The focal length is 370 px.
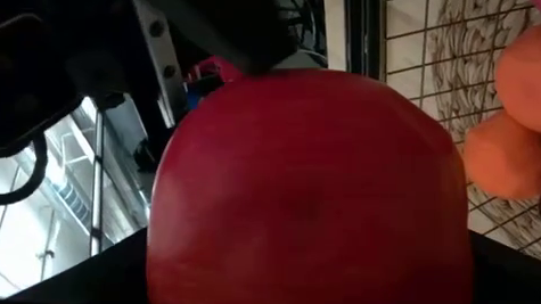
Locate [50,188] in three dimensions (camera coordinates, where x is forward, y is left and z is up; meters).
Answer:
(3.657, 2.194, -0.365)

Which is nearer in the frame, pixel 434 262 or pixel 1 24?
pixel 434 262

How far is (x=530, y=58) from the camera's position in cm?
23.8

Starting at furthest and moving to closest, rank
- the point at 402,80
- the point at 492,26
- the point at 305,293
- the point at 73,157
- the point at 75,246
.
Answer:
1. the point at 73,157
2. the point at 75,246
3. the point at 402,80
4. the point at 492,26
5. the point at 305,293

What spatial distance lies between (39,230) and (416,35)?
13.597ft

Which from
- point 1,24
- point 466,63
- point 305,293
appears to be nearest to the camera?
point 305,293

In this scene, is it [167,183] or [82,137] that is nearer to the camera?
[167,183]

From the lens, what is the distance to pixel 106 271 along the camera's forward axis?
6.5 cm

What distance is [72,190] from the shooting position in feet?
12.501

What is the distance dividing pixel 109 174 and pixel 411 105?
5.210m

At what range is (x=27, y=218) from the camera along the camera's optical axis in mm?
3548

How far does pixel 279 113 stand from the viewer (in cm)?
7.0

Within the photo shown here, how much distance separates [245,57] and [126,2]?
0.091m

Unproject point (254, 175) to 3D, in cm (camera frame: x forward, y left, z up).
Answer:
(6.5, 0.3, -0.4)

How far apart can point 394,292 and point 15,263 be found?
3.953m

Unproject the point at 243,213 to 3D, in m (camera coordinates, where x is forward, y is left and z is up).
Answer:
(0.064, 0.005, -0.011)

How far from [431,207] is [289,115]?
0.031m

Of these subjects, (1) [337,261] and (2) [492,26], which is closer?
(1) [337,261]

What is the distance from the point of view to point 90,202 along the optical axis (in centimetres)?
392.5

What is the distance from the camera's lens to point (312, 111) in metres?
0.070

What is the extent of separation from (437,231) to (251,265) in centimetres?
3.4

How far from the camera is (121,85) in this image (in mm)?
170

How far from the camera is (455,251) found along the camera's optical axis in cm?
6.7
